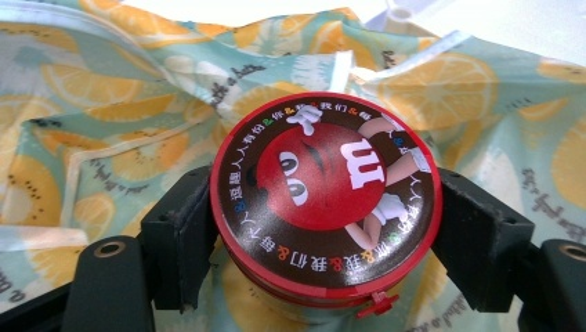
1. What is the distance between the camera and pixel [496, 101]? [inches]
4.9 inches, roughly.
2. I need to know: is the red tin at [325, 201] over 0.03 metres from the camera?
Yes.
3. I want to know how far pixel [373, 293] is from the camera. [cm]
About 6.5 centimetres from the camera.
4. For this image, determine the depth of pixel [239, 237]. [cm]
Roughly 7.1 centimetres.
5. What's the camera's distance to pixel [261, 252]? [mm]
Looks like 69 millimetres.
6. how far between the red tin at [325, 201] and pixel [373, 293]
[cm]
Roughly 2.4 centimetres in a straight line.
